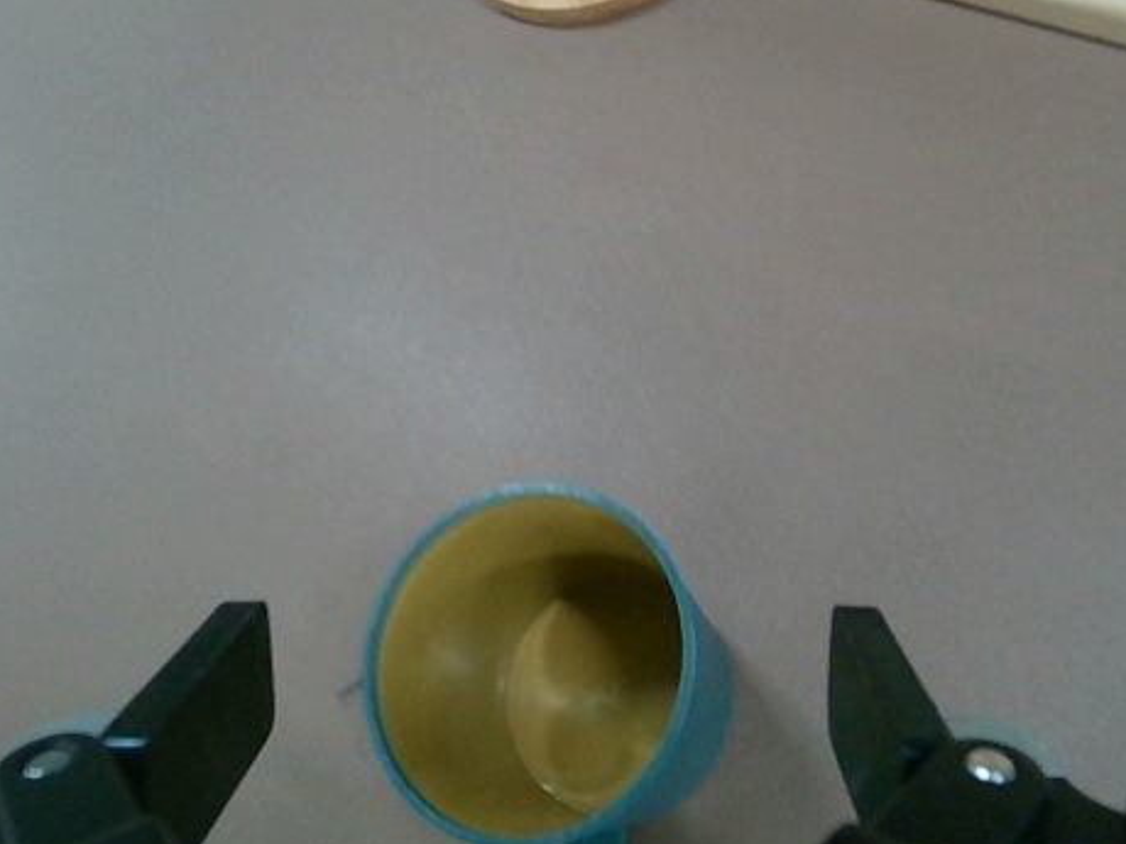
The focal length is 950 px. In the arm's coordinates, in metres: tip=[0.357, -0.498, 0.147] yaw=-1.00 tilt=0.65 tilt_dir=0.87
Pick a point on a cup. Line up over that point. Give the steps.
Cup: at (544, 676)
Spot straight below the gripper: (691, 743)
Error right in the picture ≈ -0.048 m
Error up in the picture ≈ 0.022 m
Picture right, in the arm's axes = (cos(yaw), sin(yaw)) = (cos(-1.00), sin(-1.00)) = (0.540, -0.841)
Picture up, in the arm's axes = (-sin(yaw), cos(yaw)) = (0.841, 0.540)
Move = error right * picture right + error up * picture up = -0.048 * (0.540, -0.841) + 0.022 * (0.841, 0.540) = (-0.007, 0.052) m
Goal = tip + move = (0.357, -0.498) + (-0.007, 0.052) = (0.350, -0.446) m
Length of the move = sqrt((-0.007)^2 + 0.052^2) = 0.052 m
Already lined up (within 0.02 m)? 0.052 >= 0.02, so no
